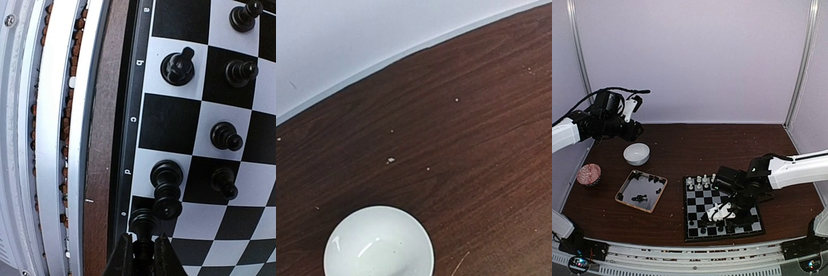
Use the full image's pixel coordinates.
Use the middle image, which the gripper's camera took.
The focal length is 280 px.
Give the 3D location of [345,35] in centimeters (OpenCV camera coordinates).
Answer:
(-11.5, -17.1, 43.2)

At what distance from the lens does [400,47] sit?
501 millimetres

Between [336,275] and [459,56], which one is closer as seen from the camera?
[336,275]

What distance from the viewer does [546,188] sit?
33.2 cm

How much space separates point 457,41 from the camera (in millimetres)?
497

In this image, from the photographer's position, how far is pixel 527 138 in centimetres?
37.3

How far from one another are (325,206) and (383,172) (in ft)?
0.321

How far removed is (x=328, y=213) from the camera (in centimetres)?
36.5

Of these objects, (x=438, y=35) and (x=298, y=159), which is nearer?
(x=298, y=159)

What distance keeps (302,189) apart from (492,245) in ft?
0.927

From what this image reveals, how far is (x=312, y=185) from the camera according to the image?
39.2 cm

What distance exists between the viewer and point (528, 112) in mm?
394

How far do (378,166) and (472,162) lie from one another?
0.431ft

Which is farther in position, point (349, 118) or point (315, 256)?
point (349, 118)

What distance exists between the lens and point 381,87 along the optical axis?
466 millimetres

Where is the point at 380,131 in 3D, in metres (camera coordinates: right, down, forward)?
(-0.051, -0.010, 0.419)

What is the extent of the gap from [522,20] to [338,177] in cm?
46.4
